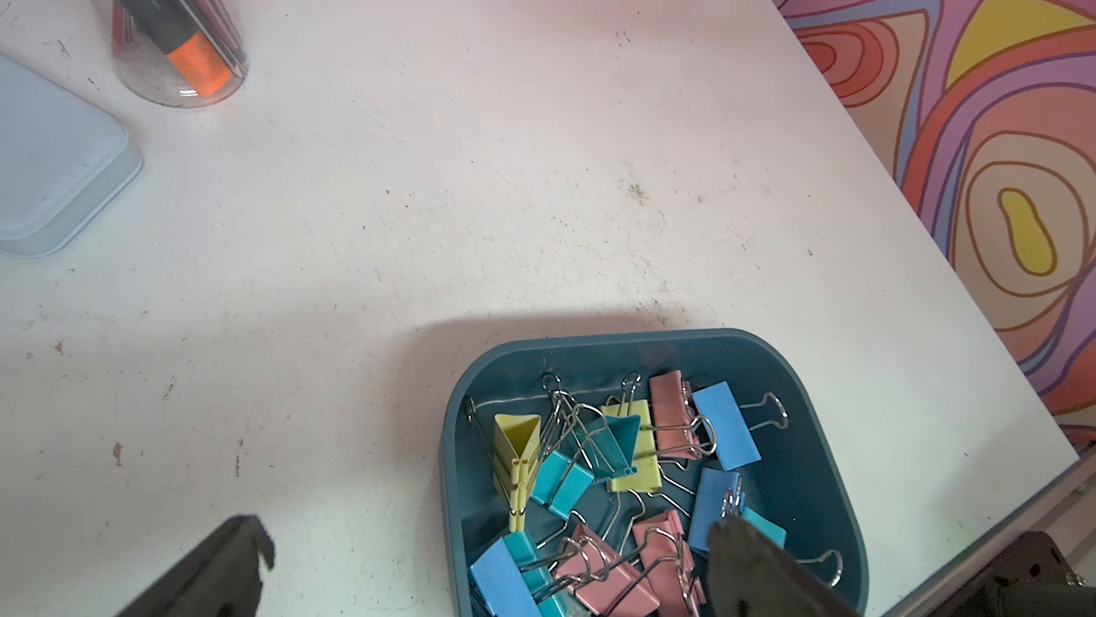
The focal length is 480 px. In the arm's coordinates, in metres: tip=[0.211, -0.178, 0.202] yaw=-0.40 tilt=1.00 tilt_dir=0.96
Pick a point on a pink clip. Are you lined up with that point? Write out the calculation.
Pink clip: pixel (619, 592)
Where the gripper would land if lowered straight down: (373, 552)
Offset right in the image ≈ 0.136 m
Offset up in the image ≈ -0.019 m
Image right, in the arm's axes = (cos(yaw), sin(yaw)) = (cos(-0.40), sin(-0.40)) = (0.921, -0.389)
Image up, in the arm's axes = (-sin(yaw), cos(yaw)) = (0.389, 0.921)
Move = offset right × image right + offset up × image up = 0.136 × (0.921, -0.389) + (-0.019) × (0.389, 0.921) = (0.118, -0.070) m
Target = tip + move = (0.211, -0.178) + (0.118, -0.070) = (0.329, -0.248) m
Distance to move = √(0.118² + (-0.070)²) = 0.137 m
Lined up (within 0.02 m)? 0.137 ≥ 0.02, so no
